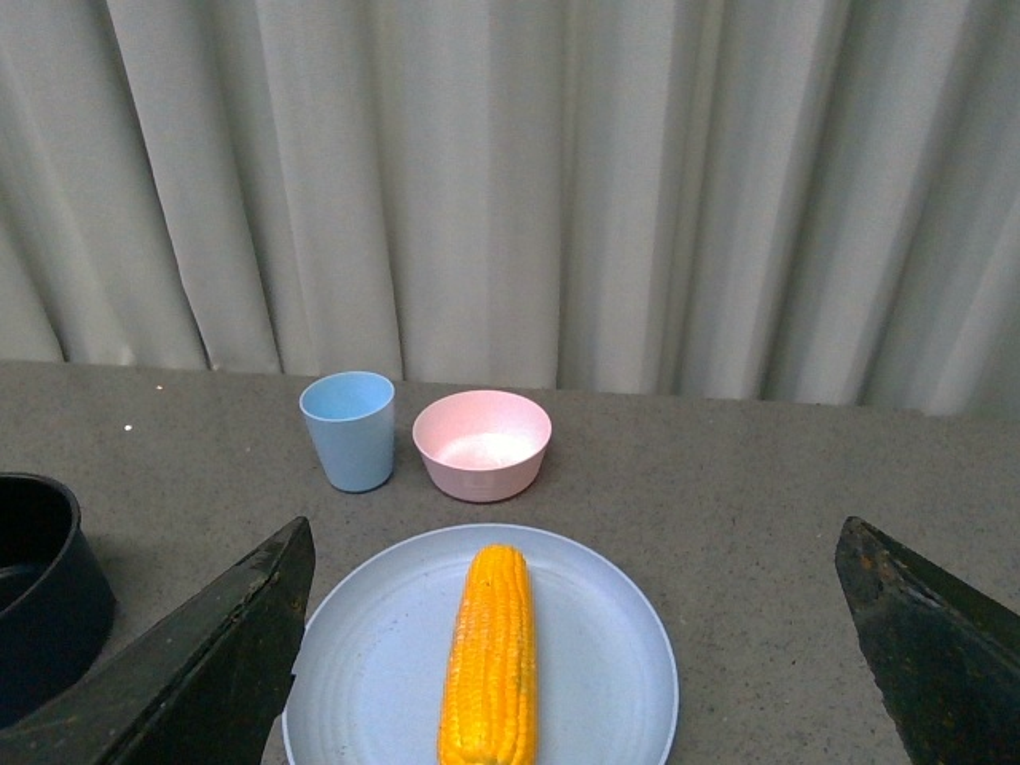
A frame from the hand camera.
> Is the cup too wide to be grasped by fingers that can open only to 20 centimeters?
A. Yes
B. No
B
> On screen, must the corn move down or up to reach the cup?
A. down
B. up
B
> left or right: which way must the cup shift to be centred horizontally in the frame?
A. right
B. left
A
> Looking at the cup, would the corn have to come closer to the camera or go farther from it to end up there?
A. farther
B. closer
A
